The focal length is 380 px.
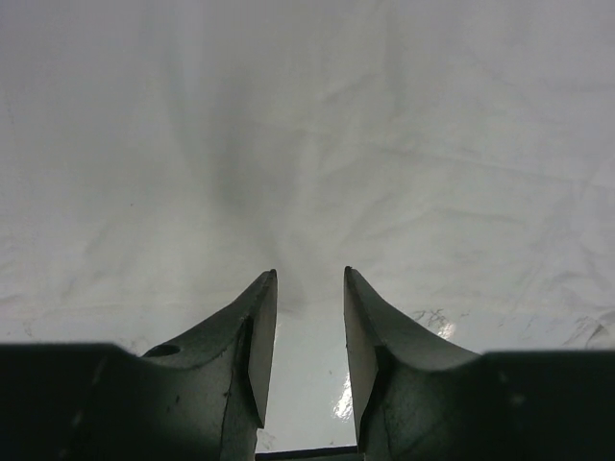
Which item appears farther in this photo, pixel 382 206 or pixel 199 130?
pixel 382 206

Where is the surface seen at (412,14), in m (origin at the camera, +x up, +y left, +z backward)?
(0.094, -0.043, -0.161)

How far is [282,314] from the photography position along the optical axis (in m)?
0.218

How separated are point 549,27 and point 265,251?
0.176 m

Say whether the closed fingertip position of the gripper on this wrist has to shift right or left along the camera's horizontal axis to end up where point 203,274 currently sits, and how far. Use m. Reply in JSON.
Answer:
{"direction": "left", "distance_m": 0.055}

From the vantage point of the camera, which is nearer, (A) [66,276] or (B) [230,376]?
(B) [230,376]

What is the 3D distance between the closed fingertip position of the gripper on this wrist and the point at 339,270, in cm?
6.7

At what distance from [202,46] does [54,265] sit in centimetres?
11.9

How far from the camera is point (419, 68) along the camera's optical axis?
17.3cm

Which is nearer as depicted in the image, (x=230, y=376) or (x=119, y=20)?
(x=230, y=376)

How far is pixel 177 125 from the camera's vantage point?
6.23 inches

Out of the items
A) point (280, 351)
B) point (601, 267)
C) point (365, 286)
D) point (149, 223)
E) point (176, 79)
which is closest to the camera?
point (365, 286)

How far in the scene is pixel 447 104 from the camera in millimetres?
184

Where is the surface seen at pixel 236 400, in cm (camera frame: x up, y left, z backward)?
(-3.2, 1.5, -7.2)

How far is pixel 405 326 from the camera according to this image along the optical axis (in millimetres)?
90

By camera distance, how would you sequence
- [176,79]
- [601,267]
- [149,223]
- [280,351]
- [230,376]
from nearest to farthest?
[230,376] → [176,79] → [149,223] → [280,351] → [601,267]

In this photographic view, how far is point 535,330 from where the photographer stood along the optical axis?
288 mm

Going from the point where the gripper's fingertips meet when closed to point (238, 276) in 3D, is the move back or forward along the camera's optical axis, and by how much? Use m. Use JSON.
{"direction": "forward", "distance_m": 0.050}

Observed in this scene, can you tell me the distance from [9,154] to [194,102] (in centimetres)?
7.5

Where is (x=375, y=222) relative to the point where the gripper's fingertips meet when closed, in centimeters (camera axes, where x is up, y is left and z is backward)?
(2.4, -3.5, -5.6)

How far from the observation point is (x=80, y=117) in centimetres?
14.8

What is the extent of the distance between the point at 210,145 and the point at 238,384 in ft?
0.390

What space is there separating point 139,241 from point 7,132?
6.5 centimetres

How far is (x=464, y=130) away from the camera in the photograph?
0.193 metres

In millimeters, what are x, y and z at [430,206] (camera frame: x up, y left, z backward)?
(14, -66, -209)

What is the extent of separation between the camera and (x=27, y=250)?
0.166 metres

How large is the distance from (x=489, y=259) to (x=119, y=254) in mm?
214
